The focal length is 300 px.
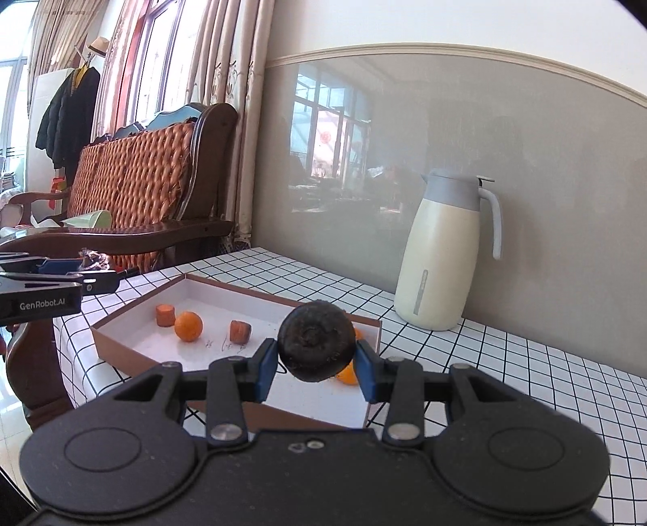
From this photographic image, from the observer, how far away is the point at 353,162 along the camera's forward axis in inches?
26.25

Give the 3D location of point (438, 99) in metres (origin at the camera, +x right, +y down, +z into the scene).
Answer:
(0.256, -0.366, 0.517)

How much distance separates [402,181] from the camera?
2.002 feet

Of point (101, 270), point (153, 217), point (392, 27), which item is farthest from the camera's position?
point (153, 217)

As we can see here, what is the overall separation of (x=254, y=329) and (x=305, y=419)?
220mm

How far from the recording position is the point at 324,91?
2.173ft

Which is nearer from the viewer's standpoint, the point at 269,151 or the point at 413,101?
the point at 413,101

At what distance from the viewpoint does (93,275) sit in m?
0.184

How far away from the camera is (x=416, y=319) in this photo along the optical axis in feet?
1.639

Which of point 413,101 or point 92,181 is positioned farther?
point 92,181

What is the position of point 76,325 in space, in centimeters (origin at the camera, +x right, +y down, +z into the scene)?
(-37.3, 7.9, 35.5)

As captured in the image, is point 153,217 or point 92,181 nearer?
point 153,217

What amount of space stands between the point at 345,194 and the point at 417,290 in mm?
318

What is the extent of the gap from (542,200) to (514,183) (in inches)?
2.55

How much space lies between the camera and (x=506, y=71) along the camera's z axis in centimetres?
41.3

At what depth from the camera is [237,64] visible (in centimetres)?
71.4

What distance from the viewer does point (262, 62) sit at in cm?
70.2

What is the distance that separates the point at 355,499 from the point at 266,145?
0.879 metres

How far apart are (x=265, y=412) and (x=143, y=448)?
0.220m

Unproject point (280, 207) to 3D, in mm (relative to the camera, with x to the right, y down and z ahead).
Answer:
(-98, -185, 819)

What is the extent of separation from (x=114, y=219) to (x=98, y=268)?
3.188ft

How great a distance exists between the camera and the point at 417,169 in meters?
0.584

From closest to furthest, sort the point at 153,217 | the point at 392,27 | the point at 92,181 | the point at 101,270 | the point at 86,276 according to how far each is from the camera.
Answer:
the point at 86,276 → the point at 101,270 → the point at 392,27 → the point at 153,217 → the point at 92,181
